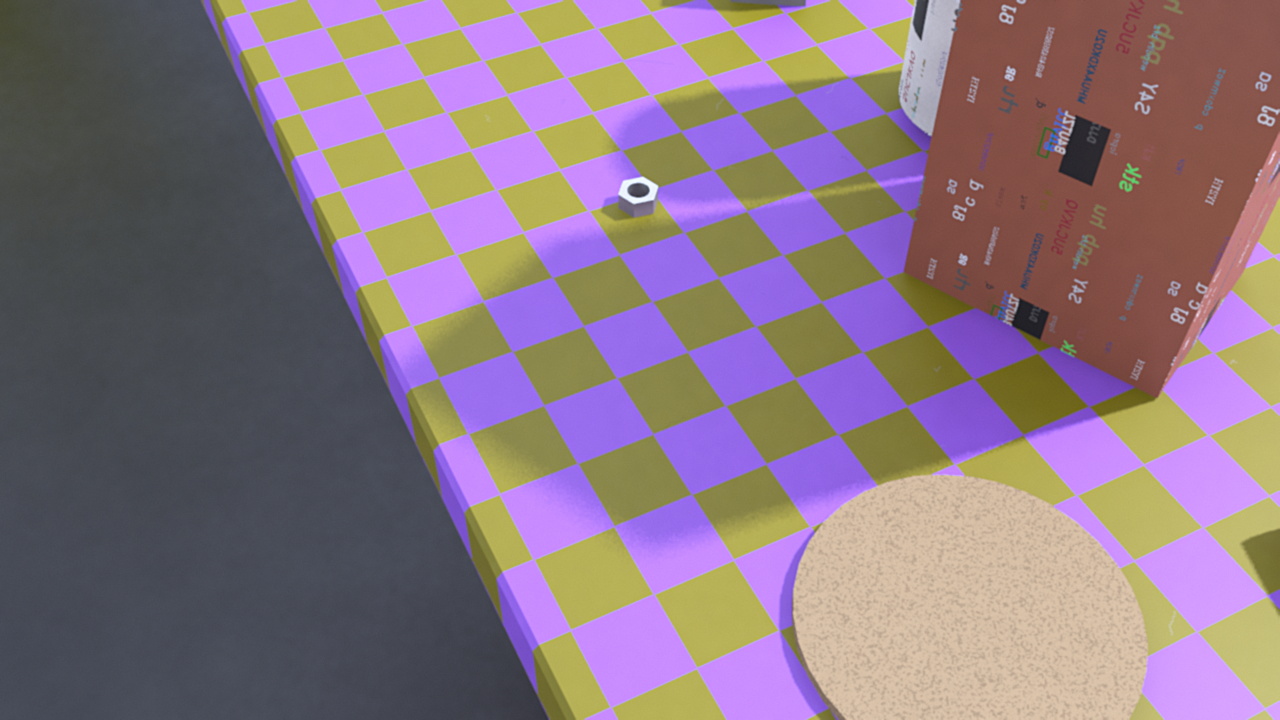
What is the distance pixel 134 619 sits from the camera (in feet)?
3.840

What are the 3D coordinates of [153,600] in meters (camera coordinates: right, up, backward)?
(-0.440, -0.218, -1.184)

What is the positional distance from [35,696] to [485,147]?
861 mm

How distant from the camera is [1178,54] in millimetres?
336

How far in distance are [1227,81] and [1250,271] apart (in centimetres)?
13.7

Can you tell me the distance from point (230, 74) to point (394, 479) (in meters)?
0.721

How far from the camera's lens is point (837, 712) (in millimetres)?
337

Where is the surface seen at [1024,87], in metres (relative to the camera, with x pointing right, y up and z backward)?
(0.109, 0.077, -0.371)

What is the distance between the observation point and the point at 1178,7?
32.8 cm

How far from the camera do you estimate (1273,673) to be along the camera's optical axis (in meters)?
0.347

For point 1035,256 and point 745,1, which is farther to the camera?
point 745,1

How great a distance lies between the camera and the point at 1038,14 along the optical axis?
0.354m

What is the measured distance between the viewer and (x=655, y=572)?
368 mm

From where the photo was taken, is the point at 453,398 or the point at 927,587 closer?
the point at 927,587

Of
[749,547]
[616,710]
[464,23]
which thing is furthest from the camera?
[464,23]

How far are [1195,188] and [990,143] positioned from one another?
6.1cm

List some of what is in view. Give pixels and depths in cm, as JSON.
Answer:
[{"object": "nut", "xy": [638, 190], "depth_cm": 47.1}]

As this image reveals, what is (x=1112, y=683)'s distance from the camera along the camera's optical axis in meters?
0.340
